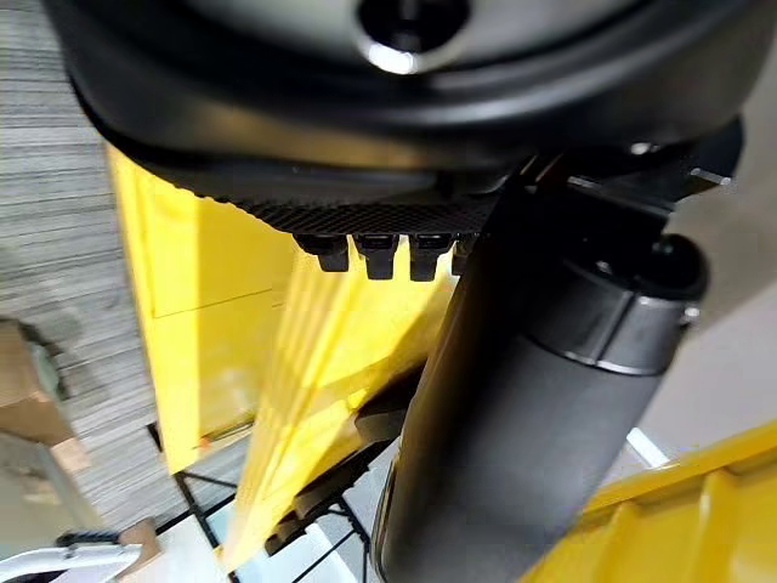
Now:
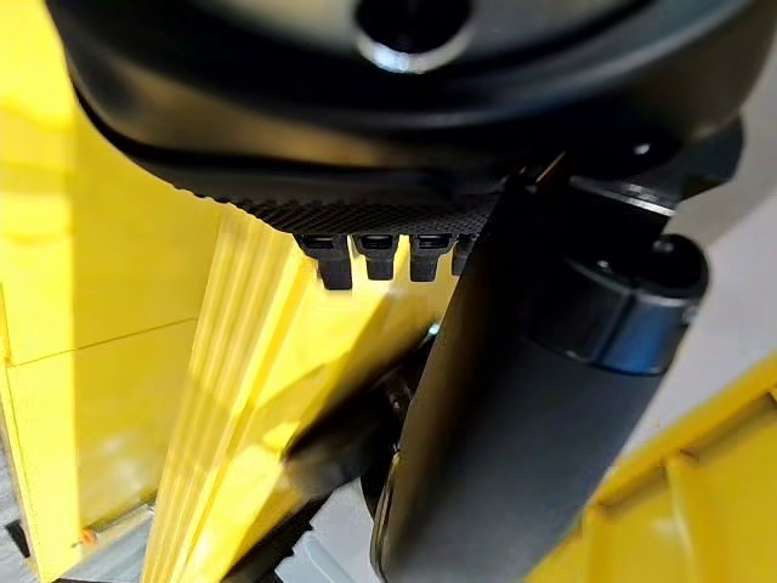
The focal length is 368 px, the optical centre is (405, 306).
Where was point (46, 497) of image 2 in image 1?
[177, 411]
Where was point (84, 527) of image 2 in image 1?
[202, 436]
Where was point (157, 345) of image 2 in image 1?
[257, 306]
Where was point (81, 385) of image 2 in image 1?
[204, 333]
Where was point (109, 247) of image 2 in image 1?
[224, 232]
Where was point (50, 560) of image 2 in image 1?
[175, 458]
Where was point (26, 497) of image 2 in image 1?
[160, 409]
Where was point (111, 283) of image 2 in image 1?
[224, 259]
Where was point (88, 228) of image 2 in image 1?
[208, 219]
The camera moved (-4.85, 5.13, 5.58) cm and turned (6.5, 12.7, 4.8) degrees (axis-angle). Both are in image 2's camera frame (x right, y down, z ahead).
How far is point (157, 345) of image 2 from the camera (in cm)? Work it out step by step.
In image 1: (257, 306)
Lens distortion: small
Corrected for the turn = (257, 306) rotated by (-6.5, -12.7, -4.8) degrees = (152, 369)
Shift in y = 369 - 345 = 24 px
Pixels from centre = 369 - 306 = 63 px
Depth = (focal length * move down - pixels from centre * move ahead) / shift = (368 * 5.13 - 63 * 5.58) / 24 = (1887.84 - 351.54) / 24 = 1536.3 / 24 = 64.0 cm
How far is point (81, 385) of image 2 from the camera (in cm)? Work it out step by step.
In image 1: (204, 333)
Lens distortion: small
Corrected for the turn = (204, 333) rotated by (-6.5, -12.7, -4.8) degrees = (81, 408)
Shift in y = 408 - 385 = 23 px
Pixels from centre = 408 - 306 = 102 px
Depth = (focal length * move down - pixels from centre * move ahead) / shift = (368 * 5.13 - 102 * 5.58) / 23 = (1887.84 - 569.16) / 23 = 1318.68 / 23 = 57.3 cm
